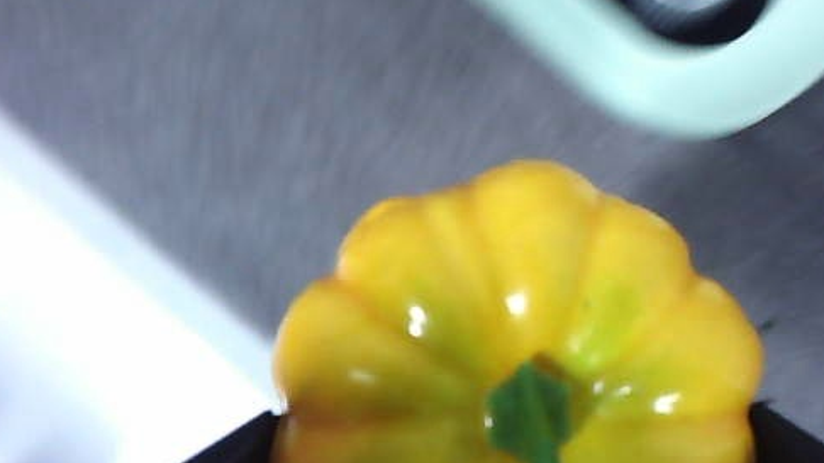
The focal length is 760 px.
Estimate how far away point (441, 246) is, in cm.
10.5
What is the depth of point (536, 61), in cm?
28.1
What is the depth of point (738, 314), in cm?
11.3
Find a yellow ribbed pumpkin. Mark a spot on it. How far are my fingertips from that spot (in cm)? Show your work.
Where the fingertips would meet: at (516, 433), depth ~ 12.3 cm
Yellow ribbed pumpkin: at (519, 414), depth ~ 9.6 cm
Ahead = object depth - fingertip depth = 9.6 - 12.3 = -2.7 cm
Right of the fingertips ~ 0.0 cm
Down from the fingertips ~ -0.9 cm
Total distance = sqrt(ahead**2 + right**2 + down**2) = sqrt((-2.7)**2 + 0.0**2 + (-0.9)**2) = 2.8 cm
